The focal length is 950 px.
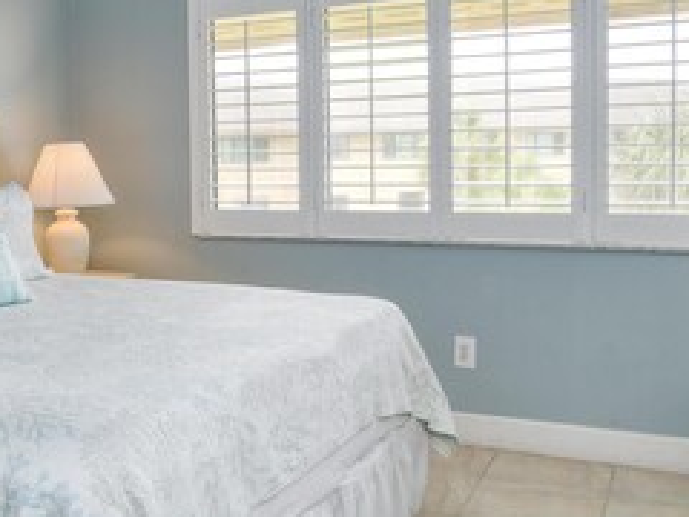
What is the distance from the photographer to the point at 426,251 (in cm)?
401

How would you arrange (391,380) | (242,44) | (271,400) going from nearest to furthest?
1. (271,400)
2. (391,380)
3. (242,44)

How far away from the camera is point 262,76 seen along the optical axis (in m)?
4.14

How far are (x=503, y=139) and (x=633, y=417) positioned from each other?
111 centimetres

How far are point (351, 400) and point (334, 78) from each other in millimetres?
1891

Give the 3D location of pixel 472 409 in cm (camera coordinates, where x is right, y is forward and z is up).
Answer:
(47, 403, -59)

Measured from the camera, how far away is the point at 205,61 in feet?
13.9

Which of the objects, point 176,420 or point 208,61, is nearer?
point 176,420

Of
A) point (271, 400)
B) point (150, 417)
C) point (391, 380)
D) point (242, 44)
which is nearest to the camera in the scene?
point (150, 417)

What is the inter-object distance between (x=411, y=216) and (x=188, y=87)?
117cm

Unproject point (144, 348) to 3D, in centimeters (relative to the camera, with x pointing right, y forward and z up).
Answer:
(-47, 221, -21)

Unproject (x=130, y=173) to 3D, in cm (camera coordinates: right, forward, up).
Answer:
(-102, 444, 40)

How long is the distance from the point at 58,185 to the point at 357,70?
1.34 metres

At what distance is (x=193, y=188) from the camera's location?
4.31 meters

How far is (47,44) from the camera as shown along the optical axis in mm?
4309

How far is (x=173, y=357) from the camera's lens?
2143 mm

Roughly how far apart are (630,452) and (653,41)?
148cm

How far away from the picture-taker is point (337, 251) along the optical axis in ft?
13.5

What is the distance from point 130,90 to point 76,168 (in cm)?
60

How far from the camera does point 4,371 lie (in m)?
1.95

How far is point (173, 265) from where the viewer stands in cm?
439

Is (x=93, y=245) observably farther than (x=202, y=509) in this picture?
Yes

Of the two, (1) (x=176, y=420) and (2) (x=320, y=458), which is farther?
(2) (x=320, y=458)
